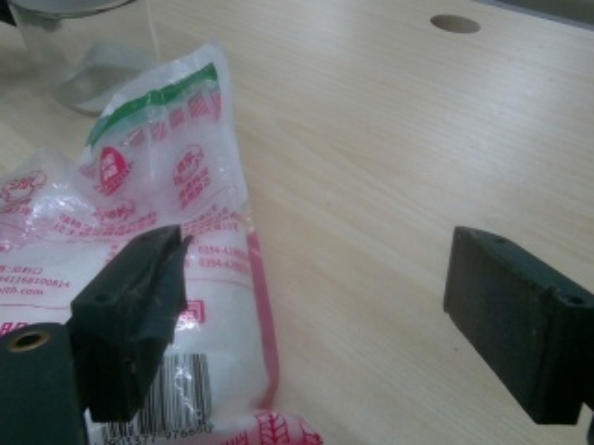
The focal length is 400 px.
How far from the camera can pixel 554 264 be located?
20.7 cm

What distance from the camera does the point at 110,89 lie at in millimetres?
257

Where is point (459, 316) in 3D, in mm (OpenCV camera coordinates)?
(39, 22, 98)

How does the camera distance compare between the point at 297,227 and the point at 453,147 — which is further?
the point at 453,147

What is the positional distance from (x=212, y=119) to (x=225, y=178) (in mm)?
42

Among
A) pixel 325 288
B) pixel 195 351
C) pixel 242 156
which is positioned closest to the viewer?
pixel 195 351

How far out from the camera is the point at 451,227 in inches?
8.68

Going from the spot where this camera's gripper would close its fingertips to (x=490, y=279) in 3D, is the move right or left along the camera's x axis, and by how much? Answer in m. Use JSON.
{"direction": "right", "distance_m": 0.037}

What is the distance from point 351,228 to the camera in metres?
0.216

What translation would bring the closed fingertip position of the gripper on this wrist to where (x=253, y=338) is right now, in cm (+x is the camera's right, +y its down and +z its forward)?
(-1.8, 3.2, 1.9)

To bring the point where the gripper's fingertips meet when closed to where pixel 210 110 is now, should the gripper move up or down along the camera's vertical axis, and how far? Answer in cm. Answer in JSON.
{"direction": "up", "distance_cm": 6.2}

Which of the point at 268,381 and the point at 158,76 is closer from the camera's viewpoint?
the point at 268,381

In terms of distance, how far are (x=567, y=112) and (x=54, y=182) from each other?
34.2 centimetres

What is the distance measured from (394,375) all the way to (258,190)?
122 mm

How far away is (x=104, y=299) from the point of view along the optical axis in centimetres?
6.4

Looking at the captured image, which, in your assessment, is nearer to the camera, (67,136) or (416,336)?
(416,336)

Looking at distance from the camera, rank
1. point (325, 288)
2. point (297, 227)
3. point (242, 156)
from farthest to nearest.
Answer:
1. point (242, 156)
2. point (297, 227)
3. point (325, 288)

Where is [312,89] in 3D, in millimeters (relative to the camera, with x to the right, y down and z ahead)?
(12, -102, 311)

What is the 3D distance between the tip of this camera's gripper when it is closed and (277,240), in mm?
97

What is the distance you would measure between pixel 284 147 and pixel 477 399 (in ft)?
0.571

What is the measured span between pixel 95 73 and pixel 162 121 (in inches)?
3.06

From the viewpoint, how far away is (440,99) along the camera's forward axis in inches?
12.18

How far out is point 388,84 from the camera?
32.2cm

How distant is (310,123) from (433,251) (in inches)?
4.95

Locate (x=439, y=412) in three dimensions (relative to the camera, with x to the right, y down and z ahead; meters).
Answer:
(0.054, 0.072, 0.155)

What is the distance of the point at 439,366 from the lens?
0.550 ft

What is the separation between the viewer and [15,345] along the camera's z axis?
0.192 ft
